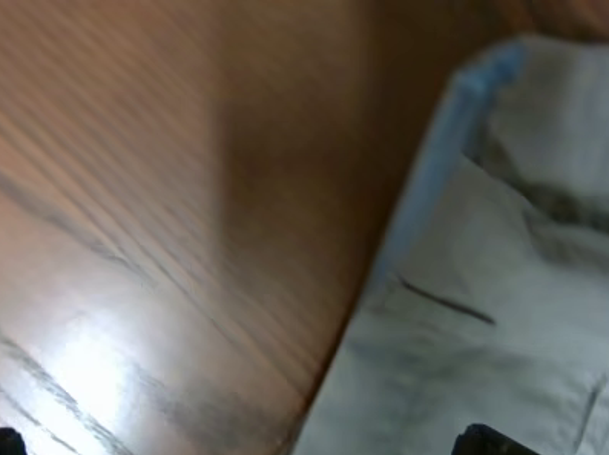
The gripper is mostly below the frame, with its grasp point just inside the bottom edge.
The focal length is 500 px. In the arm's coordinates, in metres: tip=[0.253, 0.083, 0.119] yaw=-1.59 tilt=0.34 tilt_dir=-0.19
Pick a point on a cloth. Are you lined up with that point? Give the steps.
Cloth: pixel (536, 330)
Spot straight below the gripper: (222, 314)
Gap right in the picture: about 0.131 m
Gap up in the picture: about -0.001 m
Picture right, in the arm's axes = (cos(yaw), sin(yaw)) = (cos(-1.59), sin(-1.59)) = (-0.019, -1.000)
Picture up, in the arm's axes = (-sin(yaw), cos(yaw)) = (1.000, -0.019)
Move = gap right * picture right + gap up * picture up = 0.131 * (-0.019, -1.000) + (-0.001) * (1.000, -0.019) = (-0.003, -0.131) m
New position = tip + move = (0.253, 0.083) + (-0.003, -0.131) = (0.250, -0.048) m
Length of the move = sqrt((-0.003)^2 + (-0.131)^2) = 0.131 m
Lined up (within 0.02 m)? 0.131 >= 0.02, so no
